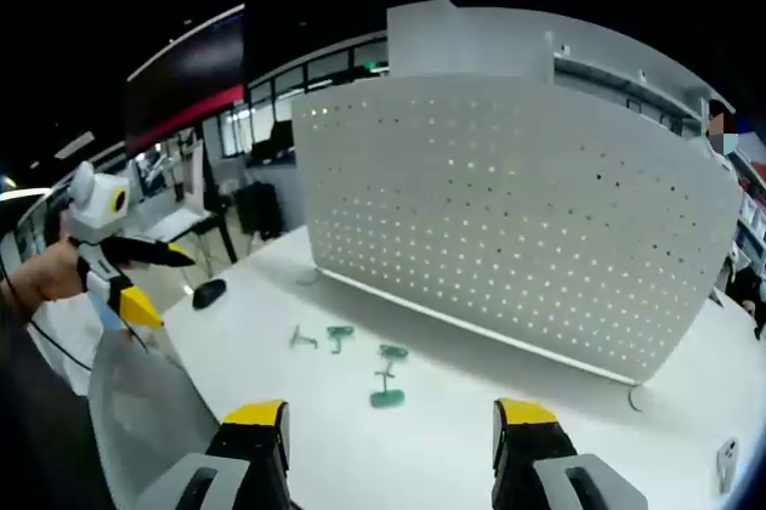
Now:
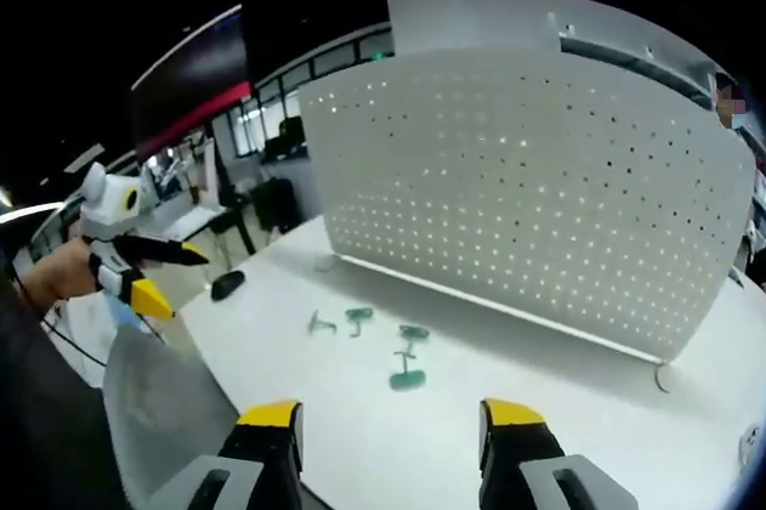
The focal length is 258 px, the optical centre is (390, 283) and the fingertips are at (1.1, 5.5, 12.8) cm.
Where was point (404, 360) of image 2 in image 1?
[384, 380]
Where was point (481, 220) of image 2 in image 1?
[463, 245]
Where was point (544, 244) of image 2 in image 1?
[524, 271]
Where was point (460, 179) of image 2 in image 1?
[445, 204]
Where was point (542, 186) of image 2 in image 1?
[525, 216]
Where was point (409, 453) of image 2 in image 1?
[391, 468]
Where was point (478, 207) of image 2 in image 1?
[461, 232]
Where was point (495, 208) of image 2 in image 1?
[478, 234]
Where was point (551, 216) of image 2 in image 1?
[533, 245]
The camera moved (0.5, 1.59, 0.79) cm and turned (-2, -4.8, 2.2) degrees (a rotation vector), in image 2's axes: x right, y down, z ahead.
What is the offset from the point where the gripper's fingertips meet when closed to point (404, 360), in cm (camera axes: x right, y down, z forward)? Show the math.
In image 1: (384, 380)
Lens distortion: small
Corrected for the turn = (384, 380) rotated by (2, 4.8, -2.2) degrees = (409, 370)
Shift in y = 370 - 360 = 10 px
Pixels from centre = 370 - 283 = 87 px
Depth = (focal length × move down - pixels from centre × move ahead) / shift = (258 × 1.59 - 87 × 0.79) / 10 = (410.22 - 68.73) / 10 = 341.49 / 10 = 34.1 cm
Right of the camera ≈ 1.8 cm
Down from the camera ≈ 10.5 cm
From the fingertips = (right, down, depth) - fingertips = (1.8, 10.5, 34.1) - (1.1, 5.5, 12.8) = (0.7, 5.0, 21.3) cm
Between the fingers? no
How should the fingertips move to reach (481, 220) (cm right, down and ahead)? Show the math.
In image 1: (463, 245)
Lens distortion: too large to triangulate
Depth by eye ≈ 32.1 cm
Right of the camera ≈ 12.0 cm
Down from the camera ≈ -8.4 cm
From the fingertips = (right, down, depth) - fingertips = (12.0, -8.4, 32.1) - (1.1, 5.5, 12.8) = (10.9, -13.9, 19.3) cm
Between the fingers? no
